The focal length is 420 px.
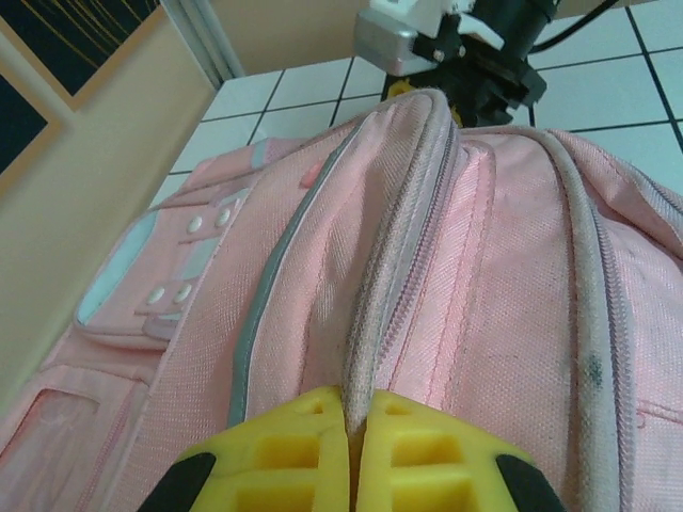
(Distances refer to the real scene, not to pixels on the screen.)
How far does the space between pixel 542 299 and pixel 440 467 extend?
0.218 ft

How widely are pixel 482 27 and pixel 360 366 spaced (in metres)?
0.242

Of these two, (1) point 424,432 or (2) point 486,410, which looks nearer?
(1) point 424,432

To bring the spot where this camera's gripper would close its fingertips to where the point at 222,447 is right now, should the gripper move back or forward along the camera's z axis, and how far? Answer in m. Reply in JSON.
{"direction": "back", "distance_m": 0.027}

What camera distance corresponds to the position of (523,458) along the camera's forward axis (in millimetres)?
64

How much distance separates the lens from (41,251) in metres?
0.397

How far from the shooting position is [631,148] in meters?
0.324

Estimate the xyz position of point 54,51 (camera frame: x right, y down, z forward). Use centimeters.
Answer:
(-28.5, -20.7, 41.8)

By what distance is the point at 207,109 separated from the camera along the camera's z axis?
0.633 meters

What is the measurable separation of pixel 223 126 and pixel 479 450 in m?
0.534

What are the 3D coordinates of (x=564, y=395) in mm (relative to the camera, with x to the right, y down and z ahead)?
(51, 31, 94)

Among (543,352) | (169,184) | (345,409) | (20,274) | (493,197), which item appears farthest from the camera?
(169,184)

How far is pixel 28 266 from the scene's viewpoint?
1.265 feet

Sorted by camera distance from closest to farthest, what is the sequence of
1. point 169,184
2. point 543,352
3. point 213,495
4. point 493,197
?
point 213,495 → point 543,352 → point 493,197 → point 169,184

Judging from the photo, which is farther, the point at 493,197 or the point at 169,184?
the point at 169,184

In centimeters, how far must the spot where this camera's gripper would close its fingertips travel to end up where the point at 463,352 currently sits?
3.6

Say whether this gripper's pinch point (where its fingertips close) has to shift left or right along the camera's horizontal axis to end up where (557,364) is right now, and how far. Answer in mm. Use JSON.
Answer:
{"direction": "right", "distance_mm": 50}

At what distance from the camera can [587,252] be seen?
0.112 metres

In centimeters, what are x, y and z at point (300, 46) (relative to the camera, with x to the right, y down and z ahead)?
(-5.6, -30.2, 59.7)

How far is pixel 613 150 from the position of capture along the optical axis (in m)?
0.328

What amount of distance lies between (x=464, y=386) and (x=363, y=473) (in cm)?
5.3

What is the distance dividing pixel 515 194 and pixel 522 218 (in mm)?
10

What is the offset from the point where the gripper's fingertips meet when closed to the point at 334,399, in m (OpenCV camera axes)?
(-0.002, -0.006, -0.010)

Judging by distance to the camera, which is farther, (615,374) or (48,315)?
(48,315)

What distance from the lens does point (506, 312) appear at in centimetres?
11.2

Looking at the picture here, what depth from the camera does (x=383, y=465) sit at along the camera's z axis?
0.202ft

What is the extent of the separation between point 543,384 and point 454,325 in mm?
25
